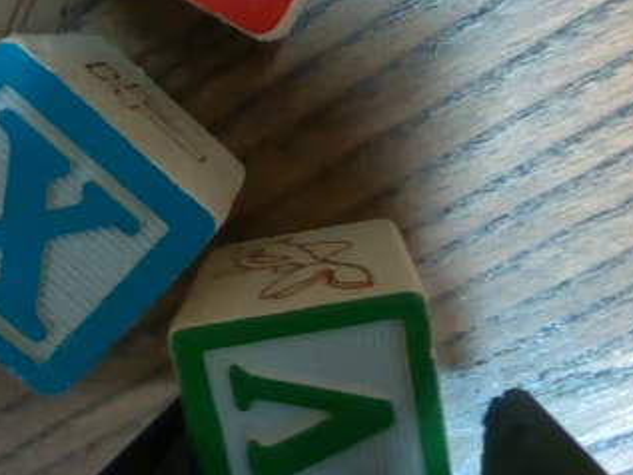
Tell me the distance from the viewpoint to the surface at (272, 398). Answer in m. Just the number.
0.078

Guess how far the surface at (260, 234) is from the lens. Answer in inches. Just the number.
4.1

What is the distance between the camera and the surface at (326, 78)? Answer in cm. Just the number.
9.7

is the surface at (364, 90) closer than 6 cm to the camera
No

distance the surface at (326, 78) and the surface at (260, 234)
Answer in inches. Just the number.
1.0

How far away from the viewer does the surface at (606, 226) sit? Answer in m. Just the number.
0.104

